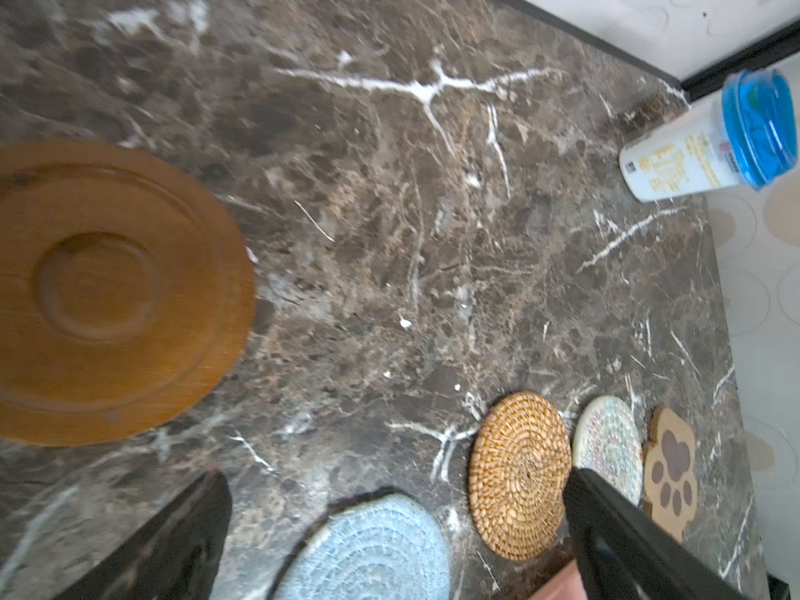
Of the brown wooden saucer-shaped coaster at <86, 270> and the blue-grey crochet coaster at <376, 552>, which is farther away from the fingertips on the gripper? The brown wooden saucer-shaped coaster.
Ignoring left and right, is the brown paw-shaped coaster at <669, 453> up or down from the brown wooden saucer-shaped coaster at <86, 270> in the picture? Down.
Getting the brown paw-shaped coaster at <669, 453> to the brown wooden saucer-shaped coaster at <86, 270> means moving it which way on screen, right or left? Left.
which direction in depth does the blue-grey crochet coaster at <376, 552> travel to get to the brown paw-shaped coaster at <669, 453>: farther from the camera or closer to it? Farther.
